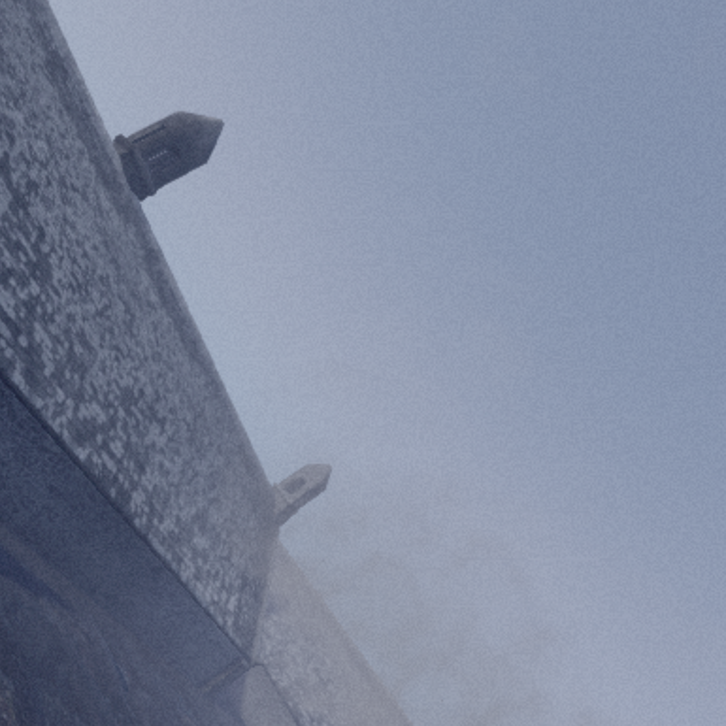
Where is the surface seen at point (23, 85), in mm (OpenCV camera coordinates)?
(-9085, -7360, 15117)

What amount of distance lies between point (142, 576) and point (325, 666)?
2537 centimetres

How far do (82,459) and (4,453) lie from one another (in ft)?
7.35

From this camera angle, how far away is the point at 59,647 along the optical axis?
15.0 metres

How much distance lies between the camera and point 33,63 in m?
15.6

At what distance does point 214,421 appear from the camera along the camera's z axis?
27.4 metres

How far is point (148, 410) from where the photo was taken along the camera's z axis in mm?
21168

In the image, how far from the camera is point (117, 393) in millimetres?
19173

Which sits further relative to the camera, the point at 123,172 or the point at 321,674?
the point at 321,674

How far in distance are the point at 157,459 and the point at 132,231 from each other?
840 centimetres

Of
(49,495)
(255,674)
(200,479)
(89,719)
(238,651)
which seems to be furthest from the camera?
(255,674)

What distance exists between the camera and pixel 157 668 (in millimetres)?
23955

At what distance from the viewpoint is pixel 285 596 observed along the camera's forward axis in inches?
1839

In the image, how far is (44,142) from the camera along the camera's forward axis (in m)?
15.9

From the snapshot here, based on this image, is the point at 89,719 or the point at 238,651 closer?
the point at 89,719

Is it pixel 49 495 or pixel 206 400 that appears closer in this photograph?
pixel 49 495

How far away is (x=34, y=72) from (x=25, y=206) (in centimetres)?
386

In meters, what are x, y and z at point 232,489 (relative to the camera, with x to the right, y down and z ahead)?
(-6.69, 6.33, 29.30)

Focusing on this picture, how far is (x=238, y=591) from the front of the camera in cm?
2984

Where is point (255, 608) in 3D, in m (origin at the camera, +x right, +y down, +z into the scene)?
(-6.14, 13.56, 32.37)

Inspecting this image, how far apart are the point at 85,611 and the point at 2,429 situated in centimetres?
798

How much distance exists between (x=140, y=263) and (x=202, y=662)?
65.6 ft

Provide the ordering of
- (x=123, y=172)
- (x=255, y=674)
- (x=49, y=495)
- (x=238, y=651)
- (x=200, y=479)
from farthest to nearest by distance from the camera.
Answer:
(x=255, y=674), (x=238, y=651), (x=200, y=479), (x=123, y=172), (x=49, y=495)
